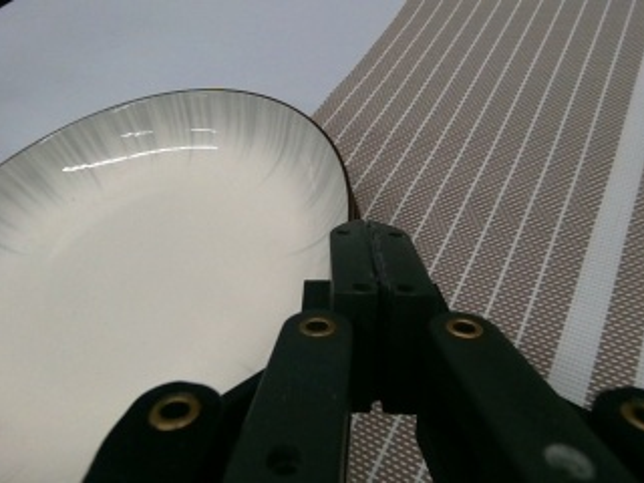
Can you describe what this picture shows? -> A dark gripper with closed fingers is next to the rim of a pale round dish, with a striped woven mat on the right and a plain light surface behind.
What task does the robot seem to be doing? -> Possibly grasping or moving a dish
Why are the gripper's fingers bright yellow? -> The gripper's fingers aren't yellow; they are black.
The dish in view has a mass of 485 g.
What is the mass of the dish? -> The dish has a mass of 485 g.
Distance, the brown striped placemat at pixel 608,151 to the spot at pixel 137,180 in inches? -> Looks like 8.6 inches.
